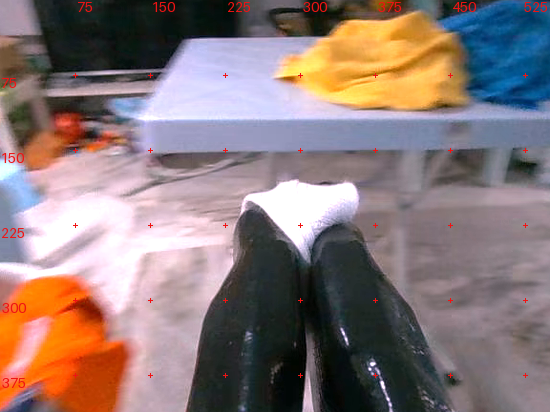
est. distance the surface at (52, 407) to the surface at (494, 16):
73 cm
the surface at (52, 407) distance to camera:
32 cm
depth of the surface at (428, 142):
47 cm
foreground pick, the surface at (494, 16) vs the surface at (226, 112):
The surface at (226, 112)
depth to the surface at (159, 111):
46 cm
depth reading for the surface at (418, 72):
49 cm
